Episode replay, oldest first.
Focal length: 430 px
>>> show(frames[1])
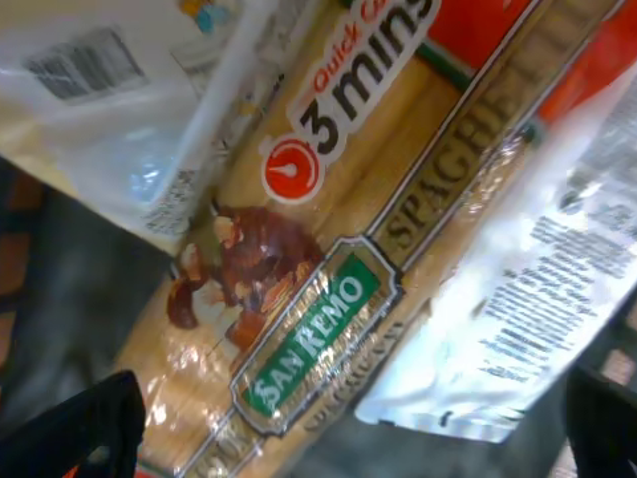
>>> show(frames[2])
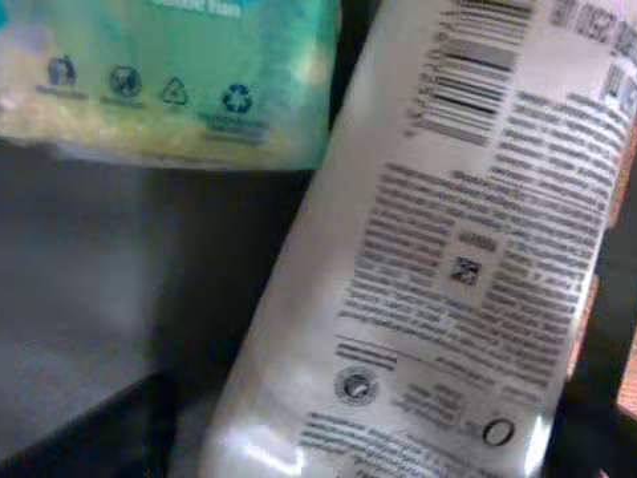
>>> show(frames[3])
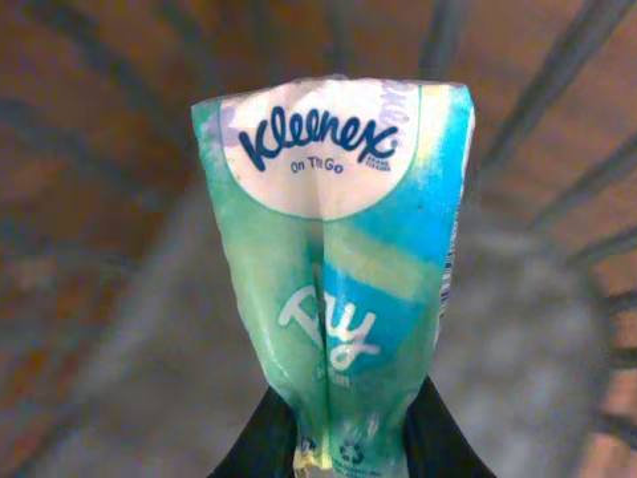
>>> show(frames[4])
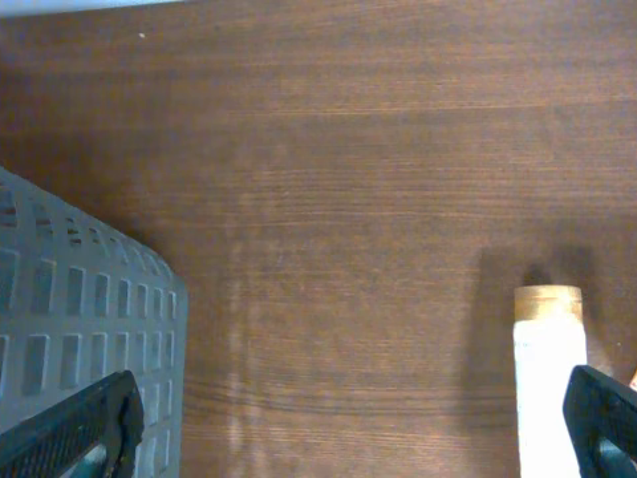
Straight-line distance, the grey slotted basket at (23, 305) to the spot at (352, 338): 24.0 centimetres.
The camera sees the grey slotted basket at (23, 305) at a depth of 20.7 centimetres.
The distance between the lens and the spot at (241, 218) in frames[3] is 7.2 centimetres.
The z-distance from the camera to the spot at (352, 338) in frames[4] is 37.3 centimetres.
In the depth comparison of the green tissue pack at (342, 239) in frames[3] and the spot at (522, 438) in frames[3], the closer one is the green tissue pack at (342, 239) in frames[3].
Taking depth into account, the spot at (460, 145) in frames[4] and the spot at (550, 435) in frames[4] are 24.8 centimetres apart.
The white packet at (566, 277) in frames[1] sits 13.7 centimetres from the camera.
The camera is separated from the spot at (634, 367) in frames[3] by 16.8 centimetres.
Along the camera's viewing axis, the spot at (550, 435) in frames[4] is 28.1 centimetres out.
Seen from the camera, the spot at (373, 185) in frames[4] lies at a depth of 39.8 centimetres.
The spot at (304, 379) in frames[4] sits 37.5 centimetres from the camera.
